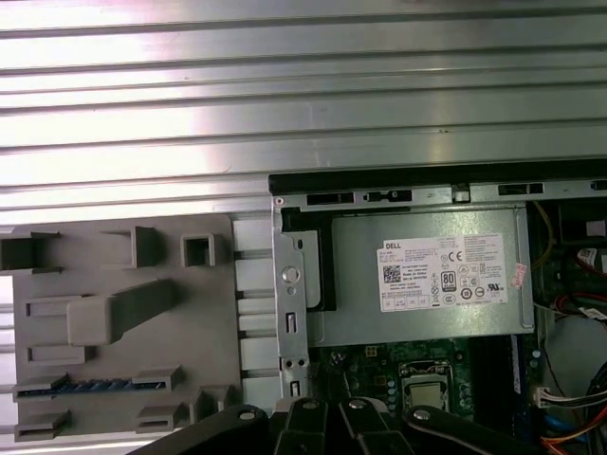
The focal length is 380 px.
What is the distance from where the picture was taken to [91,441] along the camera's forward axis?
14.49 inches

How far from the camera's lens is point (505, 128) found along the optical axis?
0.387 metres

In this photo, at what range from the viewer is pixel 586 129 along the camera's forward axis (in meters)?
0.388

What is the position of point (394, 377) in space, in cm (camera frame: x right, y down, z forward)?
(8.8, 13.9, 35.9)

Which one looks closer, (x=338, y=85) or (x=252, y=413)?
(x=252, y=413)

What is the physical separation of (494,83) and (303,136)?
0.683 feet

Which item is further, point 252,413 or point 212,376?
point 212,376

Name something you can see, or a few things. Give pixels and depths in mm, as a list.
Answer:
- grey fixture (115, 313): 239 mm

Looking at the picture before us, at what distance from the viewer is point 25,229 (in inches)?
14.65

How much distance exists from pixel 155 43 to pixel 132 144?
0.354ft

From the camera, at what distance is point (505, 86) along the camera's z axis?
0.389 metres

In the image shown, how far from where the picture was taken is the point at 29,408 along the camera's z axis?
1.187 ft

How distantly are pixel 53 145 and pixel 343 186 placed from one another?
1.075ft

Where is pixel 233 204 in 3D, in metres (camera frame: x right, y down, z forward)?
(-0.069, -0.029, 0.379)

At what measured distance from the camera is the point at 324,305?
0.696ft

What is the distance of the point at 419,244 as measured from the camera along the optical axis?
224 millimetres

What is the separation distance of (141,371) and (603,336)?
1.518 feet
